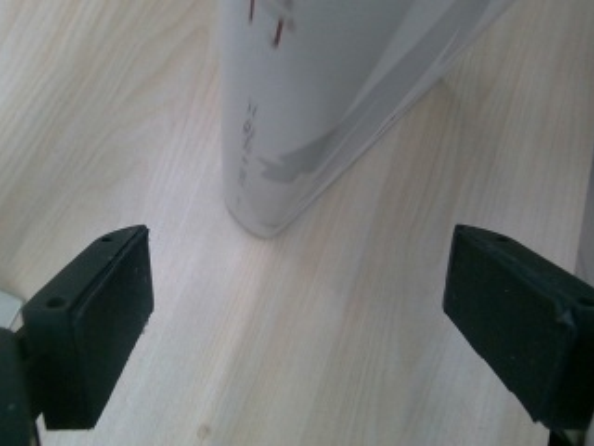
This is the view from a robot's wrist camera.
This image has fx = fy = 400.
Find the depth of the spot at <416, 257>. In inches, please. 8.5
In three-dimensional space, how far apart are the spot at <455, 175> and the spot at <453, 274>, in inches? 6.5
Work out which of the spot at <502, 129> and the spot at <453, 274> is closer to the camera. spot at <453, 274>
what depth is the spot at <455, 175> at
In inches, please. 9.2
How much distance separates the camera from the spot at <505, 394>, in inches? 7.9
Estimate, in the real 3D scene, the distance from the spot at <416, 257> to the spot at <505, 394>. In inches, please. 3.0
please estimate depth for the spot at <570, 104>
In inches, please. 10.2
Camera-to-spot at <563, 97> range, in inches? 10.2
